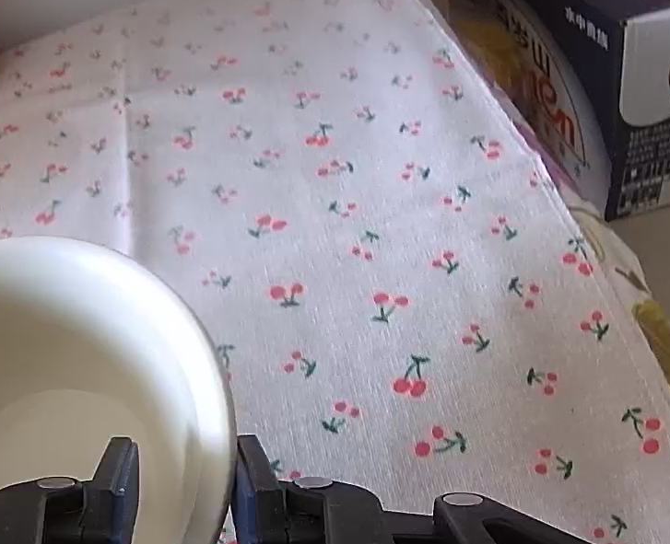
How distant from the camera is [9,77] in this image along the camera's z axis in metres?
0.47

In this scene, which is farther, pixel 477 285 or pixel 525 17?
pixel 525 17

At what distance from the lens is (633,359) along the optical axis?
0.802 ft

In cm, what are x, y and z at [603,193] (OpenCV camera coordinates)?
(28.5, -8.1, 68.3)

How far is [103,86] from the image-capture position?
434mm

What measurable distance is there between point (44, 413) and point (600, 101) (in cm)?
59.3

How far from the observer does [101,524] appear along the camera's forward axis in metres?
0.09

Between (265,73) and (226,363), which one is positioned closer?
(226,363)

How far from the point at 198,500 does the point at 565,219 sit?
22.3 centimetres

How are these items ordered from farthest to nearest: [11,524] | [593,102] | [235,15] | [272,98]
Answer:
[593,102] → [235,15] → [272,98] → [11,524]

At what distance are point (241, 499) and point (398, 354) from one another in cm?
16.2

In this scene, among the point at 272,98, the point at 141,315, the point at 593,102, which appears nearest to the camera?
the point at 141,315

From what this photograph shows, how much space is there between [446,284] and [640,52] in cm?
40.4

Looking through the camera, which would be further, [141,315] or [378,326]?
[378,326]

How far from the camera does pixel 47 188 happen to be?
371mm

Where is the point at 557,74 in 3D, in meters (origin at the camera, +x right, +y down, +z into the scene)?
(0.241, -0.204, 0.681)

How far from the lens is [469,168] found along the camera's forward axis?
1.044 ft

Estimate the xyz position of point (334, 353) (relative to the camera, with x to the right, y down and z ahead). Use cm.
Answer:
(0.0, 3.2, 27.1)

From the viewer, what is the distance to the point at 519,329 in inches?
10.28

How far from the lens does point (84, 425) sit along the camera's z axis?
16.3 centimetres

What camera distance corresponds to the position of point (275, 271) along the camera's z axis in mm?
301

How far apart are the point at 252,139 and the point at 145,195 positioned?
66 millimetres

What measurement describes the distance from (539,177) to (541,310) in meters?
0.07
